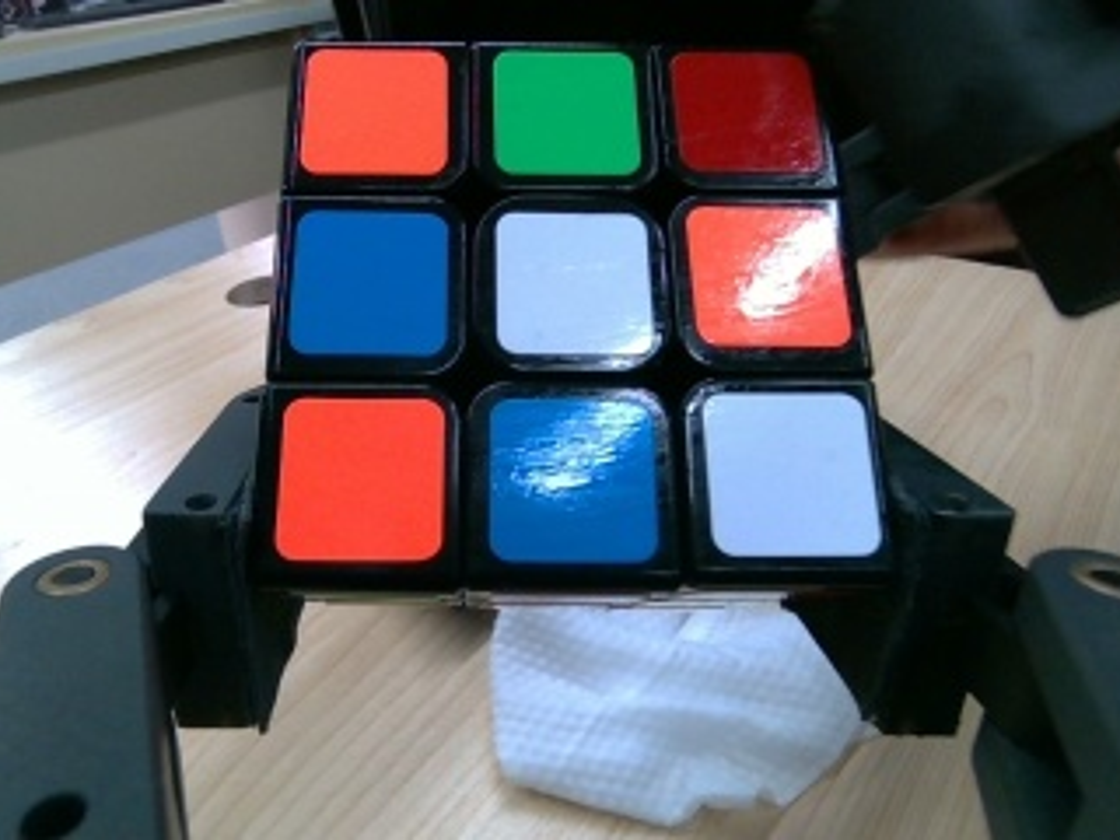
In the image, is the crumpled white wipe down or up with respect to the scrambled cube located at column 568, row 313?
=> down
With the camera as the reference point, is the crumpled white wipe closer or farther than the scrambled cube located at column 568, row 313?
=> farther
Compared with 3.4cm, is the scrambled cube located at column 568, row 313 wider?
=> yes
